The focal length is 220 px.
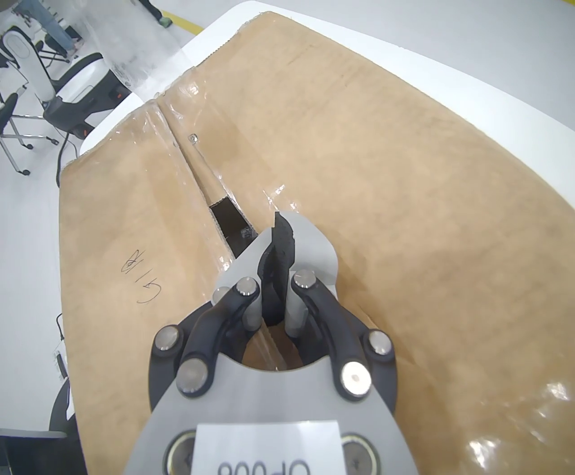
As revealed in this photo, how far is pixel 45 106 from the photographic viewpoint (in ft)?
4.838

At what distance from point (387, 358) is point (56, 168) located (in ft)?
8.434

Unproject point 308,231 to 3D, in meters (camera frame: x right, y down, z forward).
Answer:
(0.014, 0.000, 0.101)

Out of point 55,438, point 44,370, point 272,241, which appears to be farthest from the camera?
point 44,370

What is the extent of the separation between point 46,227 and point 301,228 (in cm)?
220.7

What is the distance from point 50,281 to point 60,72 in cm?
303.0

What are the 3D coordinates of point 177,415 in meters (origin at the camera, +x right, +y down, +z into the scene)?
(-0.024, 0.045, 0.051)

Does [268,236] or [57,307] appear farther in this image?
[57,307]

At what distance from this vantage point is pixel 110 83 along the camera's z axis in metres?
1.516

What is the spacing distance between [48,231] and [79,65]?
1.266 m

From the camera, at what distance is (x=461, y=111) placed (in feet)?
0.805

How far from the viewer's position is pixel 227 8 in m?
1.674

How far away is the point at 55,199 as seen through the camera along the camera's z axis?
5.176 ft

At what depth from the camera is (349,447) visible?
4.7cm

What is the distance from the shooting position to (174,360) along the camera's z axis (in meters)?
0.064

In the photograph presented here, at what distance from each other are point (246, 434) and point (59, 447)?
32.90 inches

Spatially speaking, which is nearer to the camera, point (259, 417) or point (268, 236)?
point (259, 417)

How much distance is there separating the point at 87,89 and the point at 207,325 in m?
2.184

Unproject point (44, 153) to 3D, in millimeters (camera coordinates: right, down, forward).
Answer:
(-2172, -739, 1891)

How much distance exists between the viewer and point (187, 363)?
0.057m

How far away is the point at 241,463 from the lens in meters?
0.044

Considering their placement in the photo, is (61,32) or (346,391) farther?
(61,32)

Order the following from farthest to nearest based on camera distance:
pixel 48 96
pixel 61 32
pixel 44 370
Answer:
pixel 61 32, pixel 48 96, pixel 44 370
